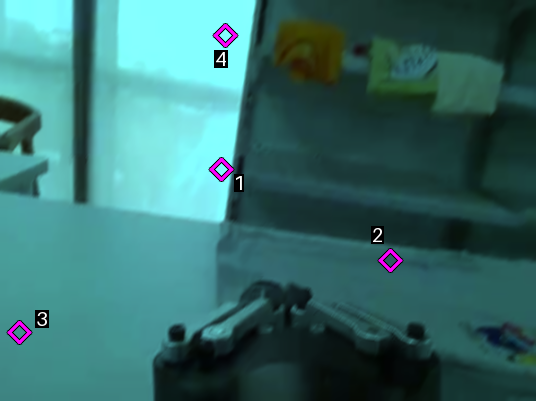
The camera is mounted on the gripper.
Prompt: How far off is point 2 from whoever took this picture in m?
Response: 0.495 m

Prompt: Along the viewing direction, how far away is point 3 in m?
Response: 0.261 m

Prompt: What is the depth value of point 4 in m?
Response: 1.447 m

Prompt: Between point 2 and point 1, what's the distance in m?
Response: 1.205 m

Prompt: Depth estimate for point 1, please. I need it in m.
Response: 1.618 m

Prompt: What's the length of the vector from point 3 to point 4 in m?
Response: 1.409 m

